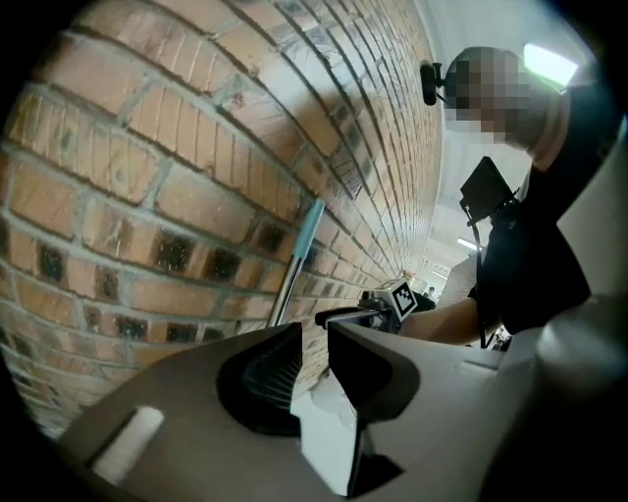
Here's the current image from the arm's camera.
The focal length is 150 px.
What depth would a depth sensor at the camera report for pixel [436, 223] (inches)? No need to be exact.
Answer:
127 in
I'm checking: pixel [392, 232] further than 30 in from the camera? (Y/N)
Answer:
N
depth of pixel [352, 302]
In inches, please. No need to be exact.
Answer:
25 in
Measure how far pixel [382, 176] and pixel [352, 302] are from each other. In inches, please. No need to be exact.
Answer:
20 in
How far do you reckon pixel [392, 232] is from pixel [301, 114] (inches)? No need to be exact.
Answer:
25 in
